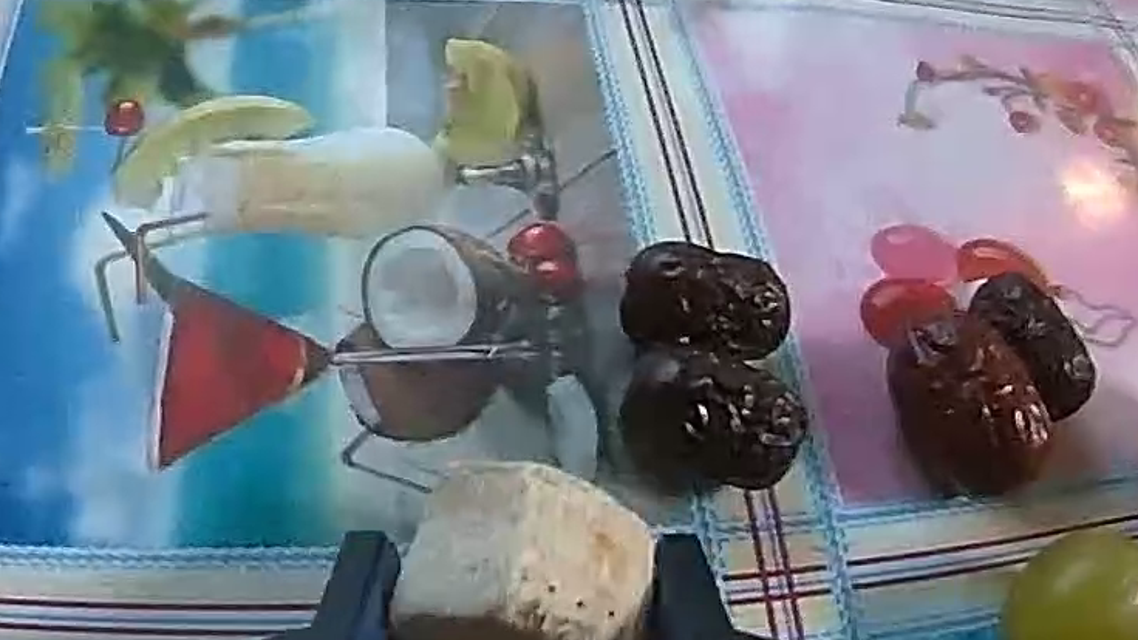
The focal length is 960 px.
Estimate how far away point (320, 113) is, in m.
0.179
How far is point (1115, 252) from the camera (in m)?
0.176
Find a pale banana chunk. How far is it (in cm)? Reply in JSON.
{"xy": [524, 585], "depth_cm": 10.1}
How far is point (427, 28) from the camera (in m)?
0.194
